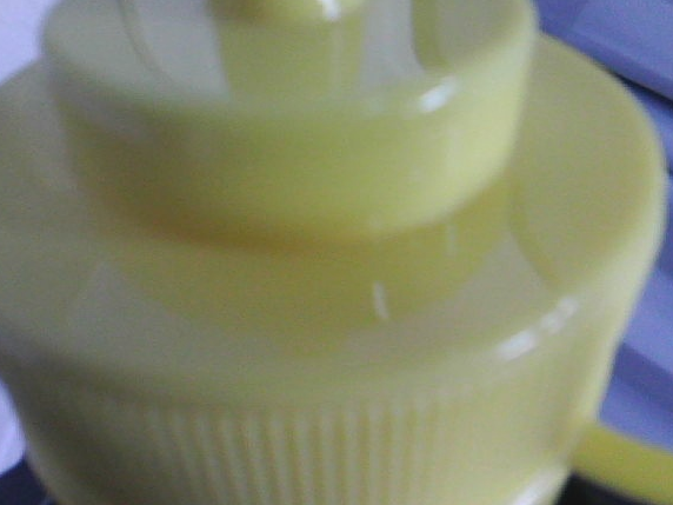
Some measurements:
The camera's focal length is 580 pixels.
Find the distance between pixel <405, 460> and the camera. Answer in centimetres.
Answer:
8.9
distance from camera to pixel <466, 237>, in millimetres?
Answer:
266
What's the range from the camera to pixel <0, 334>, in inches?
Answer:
3.5
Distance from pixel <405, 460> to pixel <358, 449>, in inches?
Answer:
0.5
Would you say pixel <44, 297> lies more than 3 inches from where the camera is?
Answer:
yes
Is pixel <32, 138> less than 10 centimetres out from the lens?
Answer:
no
